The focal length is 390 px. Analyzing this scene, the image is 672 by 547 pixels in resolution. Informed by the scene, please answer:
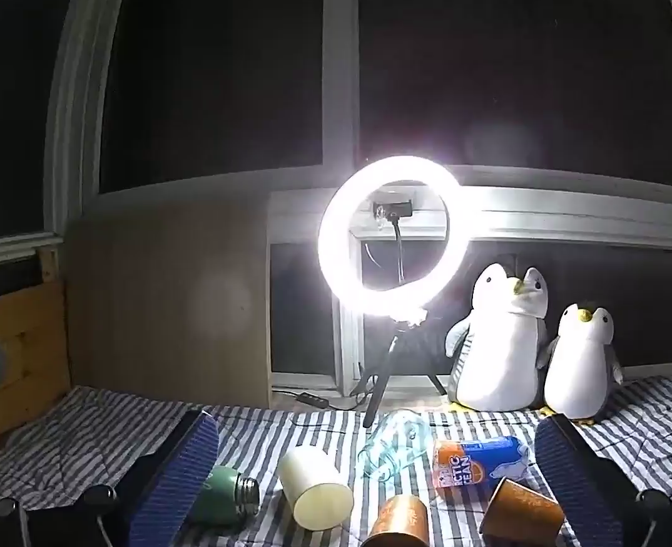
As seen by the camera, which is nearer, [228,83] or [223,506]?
[223,506]

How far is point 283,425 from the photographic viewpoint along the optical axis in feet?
2.07

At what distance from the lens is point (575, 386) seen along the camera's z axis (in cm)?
54.8

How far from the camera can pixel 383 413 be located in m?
0.68

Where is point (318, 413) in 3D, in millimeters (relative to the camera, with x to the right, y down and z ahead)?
(-35, 251, 665)

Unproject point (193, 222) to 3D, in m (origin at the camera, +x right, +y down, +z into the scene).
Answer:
(-0.288, -0.104, 0.738)

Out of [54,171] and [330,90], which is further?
[54,171]

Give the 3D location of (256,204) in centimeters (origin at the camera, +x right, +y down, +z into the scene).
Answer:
(-15.1, -13.1, 71.8)

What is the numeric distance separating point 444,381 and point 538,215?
0.38 meters

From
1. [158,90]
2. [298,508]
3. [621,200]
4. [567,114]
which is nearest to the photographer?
[298,508]

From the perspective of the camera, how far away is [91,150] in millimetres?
807

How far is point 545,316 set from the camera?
69.6 centimetres

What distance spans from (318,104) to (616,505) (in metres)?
0.78

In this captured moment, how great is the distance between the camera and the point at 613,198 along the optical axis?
0.62 meters

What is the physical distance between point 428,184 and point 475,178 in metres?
0.18

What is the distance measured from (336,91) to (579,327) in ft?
2.04

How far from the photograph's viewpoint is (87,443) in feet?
1.76

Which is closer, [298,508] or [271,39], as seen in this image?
[298,508]

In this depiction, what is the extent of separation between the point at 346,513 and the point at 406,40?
2.742ft

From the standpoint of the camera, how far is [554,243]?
2.317 ft

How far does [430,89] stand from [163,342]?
743 mm

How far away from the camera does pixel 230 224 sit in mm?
724

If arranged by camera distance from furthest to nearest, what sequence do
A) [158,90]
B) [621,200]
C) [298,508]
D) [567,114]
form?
[158,90] > [567,114] > [621,200] > [298,508]
